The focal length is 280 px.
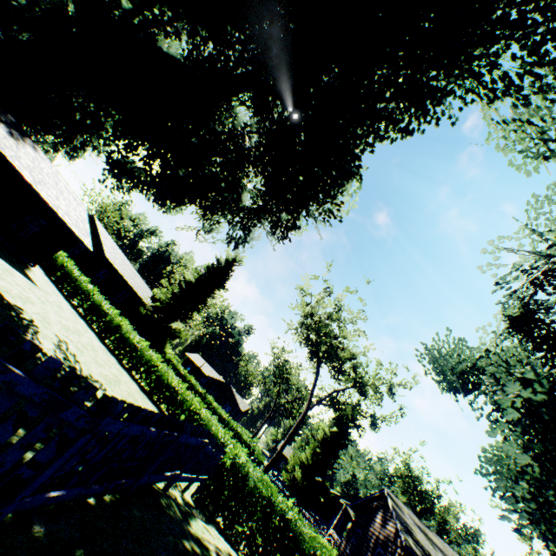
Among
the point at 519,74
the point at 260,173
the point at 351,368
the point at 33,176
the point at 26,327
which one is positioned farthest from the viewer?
the point at 351,368

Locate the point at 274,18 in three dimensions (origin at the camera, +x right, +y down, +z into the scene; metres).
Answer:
(-0.16, -10.59, 11.35)

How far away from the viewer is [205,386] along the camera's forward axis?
71.1 m

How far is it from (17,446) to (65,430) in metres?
0.29

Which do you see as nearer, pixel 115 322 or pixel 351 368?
pixel 115 322

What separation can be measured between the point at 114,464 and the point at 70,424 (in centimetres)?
154

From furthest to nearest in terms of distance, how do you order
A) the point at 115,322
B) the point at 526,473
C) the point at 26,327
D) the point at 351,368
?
the point at 351,368 > the point at 115,322 > the point at 526,473 > the point at 26,327

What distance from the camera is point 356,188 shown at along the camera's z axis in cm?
1753

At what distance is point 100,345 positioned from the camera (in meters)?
18.0

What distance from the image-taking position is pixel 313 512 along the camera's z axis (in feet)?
187

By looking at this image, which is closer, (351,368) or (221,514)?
(221,514)

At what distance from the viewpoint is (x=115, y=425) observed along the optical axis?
2.82m

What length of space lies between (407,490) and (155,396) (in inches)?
2226

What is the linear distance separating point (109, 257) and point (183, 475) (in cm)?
2975

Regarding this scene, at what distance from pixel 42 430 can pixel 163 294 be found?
40.5 meters

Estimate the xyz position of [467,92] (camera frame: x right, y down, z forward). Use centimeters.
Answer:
(787, -769, 1153)

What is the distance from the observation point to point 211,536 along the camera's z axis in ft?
19.0

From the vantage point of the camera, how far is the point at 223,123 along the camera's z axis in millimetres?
18688

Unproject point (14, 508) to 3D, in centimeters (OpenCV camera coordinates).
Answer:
(-212, 186, 224)

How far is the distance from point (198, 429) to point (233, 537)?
274 inches

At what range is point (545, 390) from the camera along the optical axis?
32.9 ft

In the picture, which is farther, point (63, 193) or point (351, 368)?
point (351, 368)

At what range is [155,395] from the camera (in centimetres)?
1897
